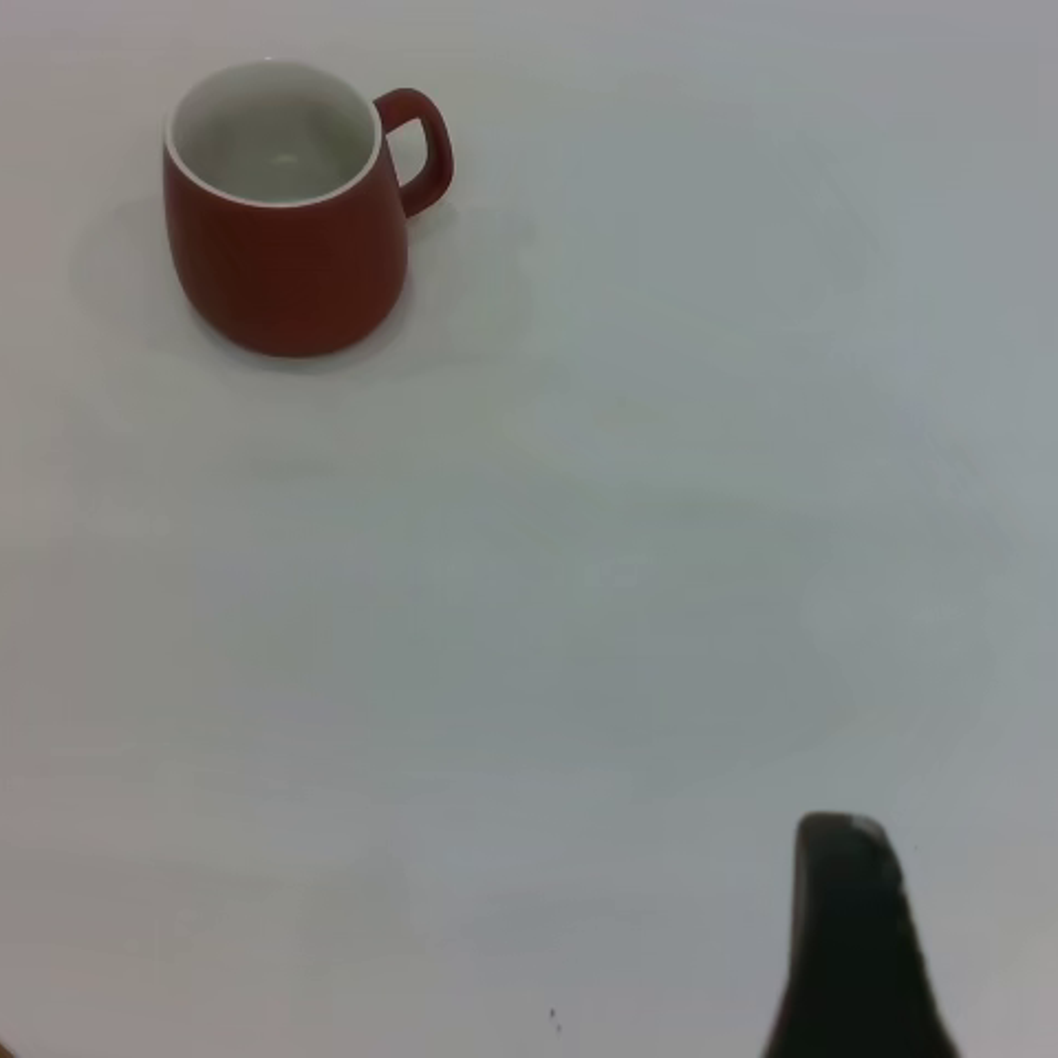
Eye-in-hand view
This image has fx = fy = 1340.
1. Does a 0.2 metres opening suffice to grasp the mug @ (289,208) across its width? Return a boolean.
True
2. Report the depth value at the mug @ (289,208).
Around 47.9 centimetres
